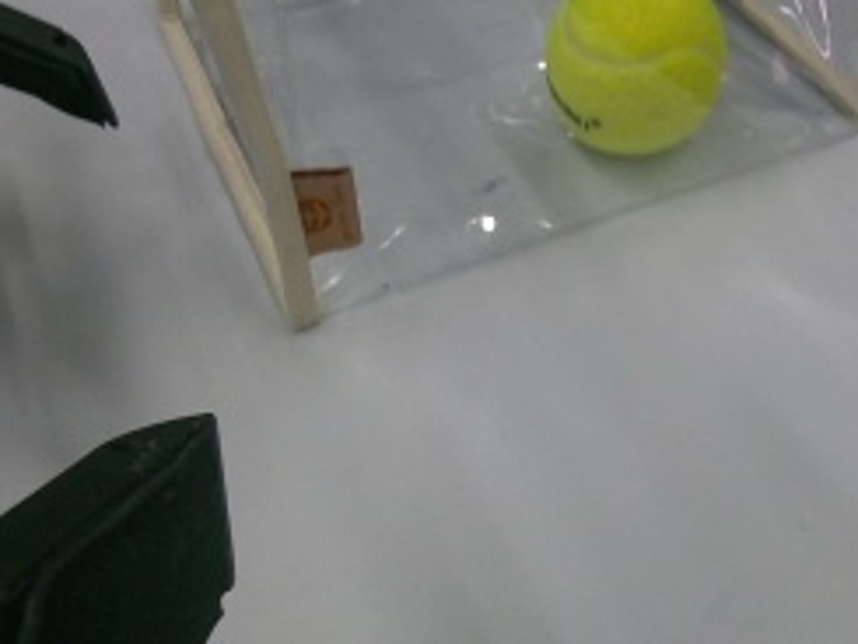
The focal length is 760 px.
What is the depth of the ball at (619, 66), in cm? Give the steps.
True span ≈ 6.2 cm
Edges: (548, 66), (726, 66)
Span in pixels = 726 - 548 = 178 px
Distance from the camera = focal length × true span / span in pixels = 760 × 6.2 / 178 = 26.5 cm
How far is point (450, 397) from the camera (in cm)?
24.1
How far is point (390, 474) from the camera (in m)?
0.227
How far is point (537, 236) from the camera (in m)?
0.280
